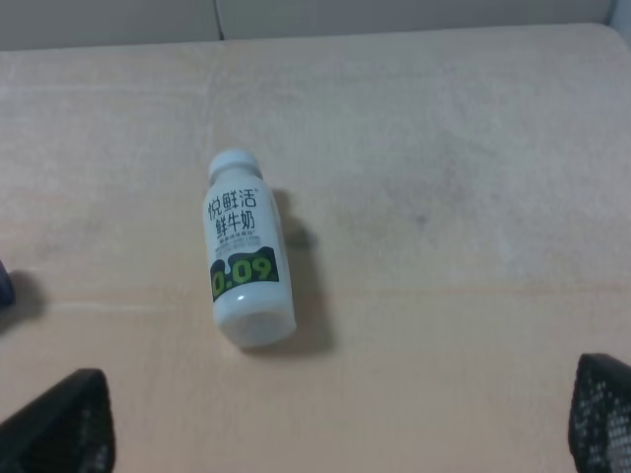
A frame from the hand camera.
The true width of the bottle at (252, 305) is 50 millimetres.
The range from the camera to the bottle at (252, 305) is 361 millimetres.
